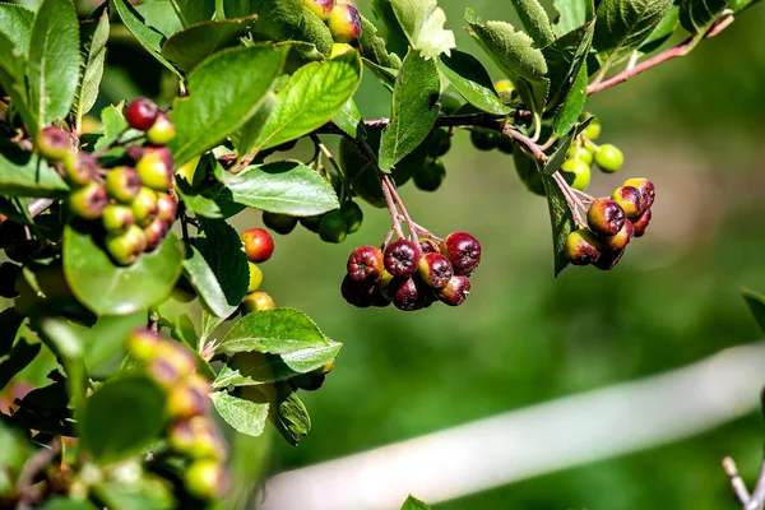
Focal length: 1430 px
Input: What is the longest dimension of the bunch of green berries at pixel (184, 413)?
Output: Roughly 39 millimeters.
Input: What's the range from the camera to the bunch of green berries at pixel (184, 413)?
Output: Roughly 300 millimeters.
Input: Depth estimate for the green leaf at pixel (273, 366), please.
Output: Roughly 404 millimeters.
